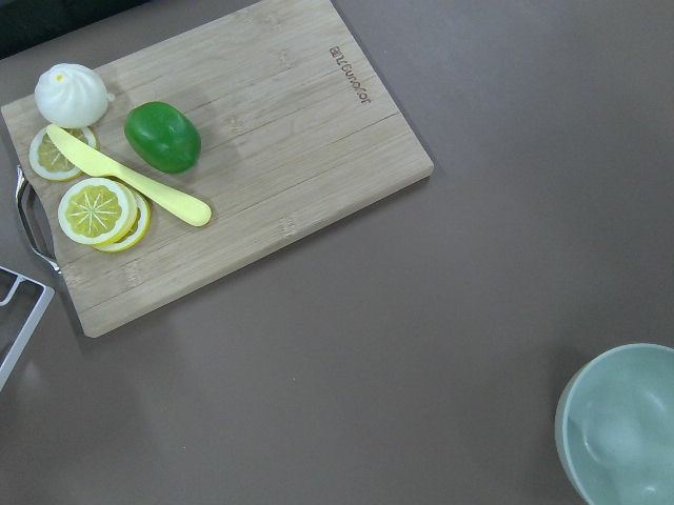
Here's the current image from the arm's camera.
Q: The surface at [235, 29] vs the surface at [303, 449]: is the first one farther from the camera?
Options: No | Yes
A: Yes
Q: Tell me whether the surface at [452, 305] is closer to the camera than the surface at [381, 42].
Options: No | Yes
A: Yes
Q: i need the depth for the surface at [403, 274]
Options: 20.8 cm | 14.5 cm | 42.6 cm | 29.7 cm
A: 42.6 cm
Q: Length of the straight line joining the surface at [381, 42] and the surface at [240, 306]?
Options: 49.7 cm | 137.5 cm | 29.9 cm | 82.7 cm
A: 29.9 cm
